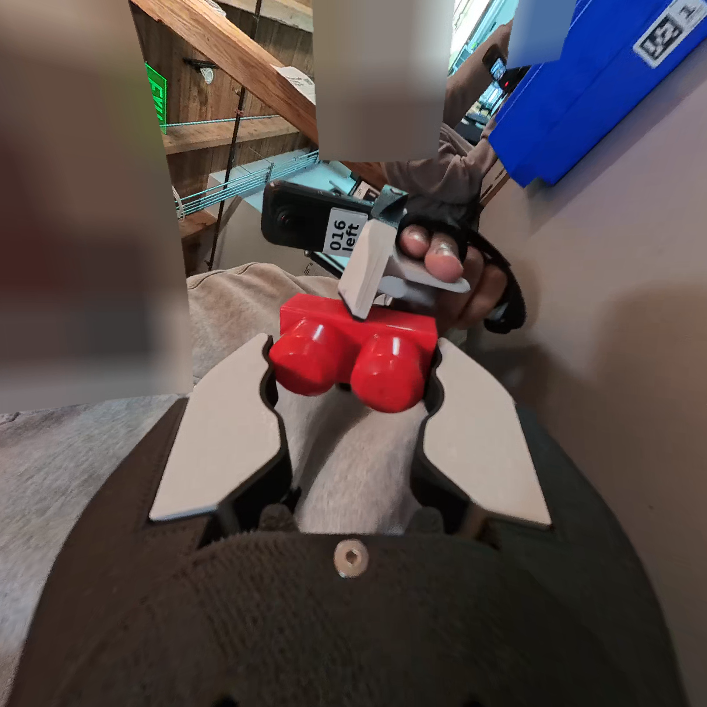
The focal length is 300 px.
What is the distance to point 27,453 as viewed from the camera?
20.4 cm

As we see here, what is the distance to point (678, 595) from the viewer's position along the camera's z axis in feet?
0.28

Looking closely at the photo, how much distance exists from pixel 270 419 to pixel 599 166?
398mm

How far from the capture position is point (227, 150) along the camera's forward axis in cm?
414.4

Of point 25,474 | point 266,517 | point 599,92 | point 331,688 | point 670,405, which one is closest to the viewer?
point 331,688

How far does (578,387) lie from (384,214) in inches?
5.41

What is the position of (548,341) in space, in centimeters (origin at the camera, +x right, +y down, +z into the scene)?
(13.3, -0.8, 20.3)

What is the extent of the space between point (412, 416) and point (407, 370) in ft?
0.70

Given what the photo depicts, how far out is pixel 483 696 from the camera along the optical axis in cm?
3.8

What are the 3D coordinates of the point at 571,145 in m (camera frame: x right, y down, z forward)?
(0.246, -0.235, 0.335)

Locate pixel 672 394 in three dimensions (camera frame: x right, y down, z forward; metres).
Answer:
(0.128, 0.017, 0.119)

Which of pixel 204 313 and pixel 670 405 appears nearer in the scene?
pixel 670 405

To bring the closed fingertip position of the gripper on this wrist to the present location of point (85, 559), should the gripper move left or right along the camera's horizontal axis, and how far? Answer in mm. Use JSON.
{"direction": "left", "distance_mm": 48}

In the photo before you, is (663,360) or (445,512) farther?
(663,360)

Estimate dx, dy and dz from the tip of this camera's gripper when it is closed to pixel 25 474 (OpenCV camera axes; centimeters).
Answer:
(-21.6, 8.7, 5.0)

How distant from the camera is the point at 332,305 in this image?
0.419ft

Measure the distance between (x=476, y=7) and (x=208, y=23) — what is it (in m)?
5.15

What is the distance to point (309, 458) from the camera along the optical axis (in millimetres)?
282

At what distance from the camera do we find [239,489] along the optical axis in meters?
0.07

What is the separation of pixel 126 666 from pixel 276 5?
470.3cm

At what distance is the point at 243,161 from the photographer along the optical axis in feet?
14.72

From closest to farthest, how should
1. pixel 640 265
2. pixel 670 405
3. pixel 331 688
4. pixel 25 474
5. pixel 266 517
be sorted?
pixel 331 688 < pixel 266 517 < pixel 670 405 < pixel 640 265 < pixel 25 474

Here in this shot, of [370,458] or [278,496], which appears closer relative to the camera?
[278,496]

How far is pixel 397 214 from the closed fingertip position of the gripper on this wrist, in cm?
7.4

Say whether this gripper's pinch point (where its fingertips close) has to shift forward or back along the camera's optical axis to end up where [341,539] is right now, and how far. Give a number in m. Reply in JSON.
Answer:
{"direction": "back", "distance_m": 0.093}

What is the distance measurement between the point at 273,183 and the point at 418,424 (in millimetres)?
240

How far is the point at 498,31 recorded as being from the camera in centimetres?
80.8
